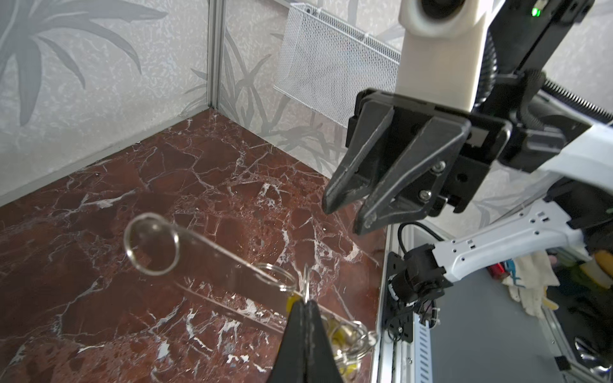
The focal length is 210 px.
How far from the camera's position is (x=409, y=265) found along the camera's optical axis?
0.459 meters

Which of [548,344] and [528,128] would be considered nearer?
[528,128]

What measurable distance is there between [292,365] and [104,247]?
19.03 inches

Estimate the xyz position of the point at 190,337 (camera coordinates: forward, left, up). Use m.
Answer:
(0.347, 0.186, -0.222)

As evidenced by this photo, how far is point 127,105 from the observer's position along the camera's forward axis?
0.534m

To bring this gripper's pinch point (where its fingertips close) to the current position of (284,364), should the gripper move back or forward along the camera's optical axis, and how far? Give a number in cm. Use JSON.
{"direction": "back", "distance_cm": 3.2}

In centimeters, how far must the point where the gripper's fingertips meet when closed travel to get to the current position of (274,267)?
36.8

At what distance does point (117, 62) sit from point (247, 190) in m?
0.385

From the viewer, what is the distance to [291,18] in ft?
1.607

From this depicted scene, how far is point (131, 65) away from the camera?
0.503 metres

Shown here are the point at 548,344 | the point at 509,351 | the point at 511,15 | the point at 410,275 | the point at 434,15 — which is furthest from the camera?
the point at 548,344

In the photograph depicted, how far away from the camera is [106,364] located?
29.7 centimetres

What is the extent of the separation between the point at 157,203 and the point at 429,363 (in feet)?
2.168

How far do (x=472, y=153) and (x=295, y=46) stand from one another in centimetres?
54.3

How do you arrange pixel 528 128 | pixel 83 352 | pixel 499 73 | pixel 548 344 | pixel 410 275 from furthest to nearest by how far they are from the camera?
pixel 548 344, pixel 410 275, pixel 83 352, pixel 528 128, pixel 499 73

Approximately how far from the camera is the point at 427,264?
1.407 ft

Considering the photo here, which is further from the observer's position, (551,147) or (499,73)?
(551,147)

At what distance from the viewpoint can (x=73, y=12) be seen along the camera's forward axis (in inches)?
14.81

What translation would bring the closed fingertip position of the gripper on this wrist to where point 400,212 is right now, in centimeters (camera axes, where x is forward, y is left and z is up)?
(4.3, -6.2, 3.8)

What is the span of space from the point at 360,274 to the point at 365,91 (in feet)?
1.494

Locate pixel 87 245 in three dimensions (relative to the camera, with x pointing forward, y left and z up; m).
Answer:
(0.377, 0.382, -0.090)

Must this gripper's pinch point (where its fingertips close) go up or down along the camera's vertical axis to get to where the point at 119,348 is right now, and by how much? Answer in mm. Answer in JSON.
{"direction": "down", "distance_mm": 164}

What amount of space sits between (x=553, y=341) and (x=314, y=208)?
0.758m

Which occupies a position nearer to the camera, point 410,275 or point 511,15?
point 511,15

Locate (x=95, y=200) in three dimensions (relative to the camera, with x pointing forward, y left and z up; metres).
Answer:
(0.429, 0.419, -0.019)

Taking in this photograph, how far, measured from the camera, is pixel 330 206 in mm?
124

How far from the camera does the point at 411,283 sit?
45.0 centimetres
